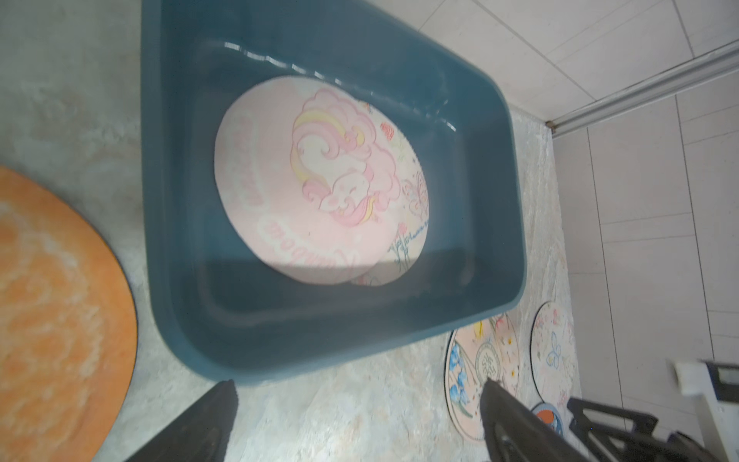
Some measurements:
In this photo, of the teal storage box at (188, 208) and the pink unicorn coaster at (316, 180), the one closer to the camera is the teal storage box.
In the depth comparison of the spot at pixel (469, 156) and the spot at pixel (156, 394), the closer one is the spot at pixel (156, 394).
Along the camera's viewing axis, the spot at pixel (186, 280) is 173 millimetres out.
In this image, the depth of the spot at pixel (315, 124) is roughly 226 millimetres.
